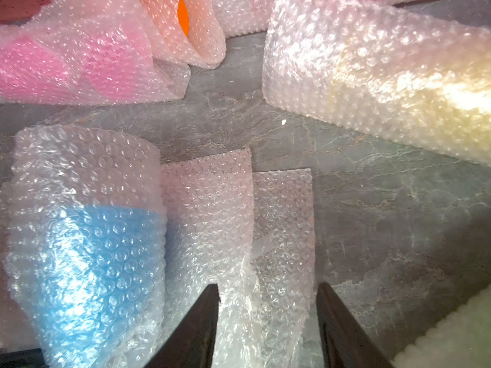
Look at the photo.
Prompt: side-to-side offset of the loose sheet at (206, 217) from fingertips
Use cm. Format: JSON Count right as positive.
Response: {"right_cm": -6.3}

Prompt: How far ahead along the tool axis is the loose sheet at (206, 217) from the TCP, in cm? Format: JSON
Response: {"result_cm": 11.9}

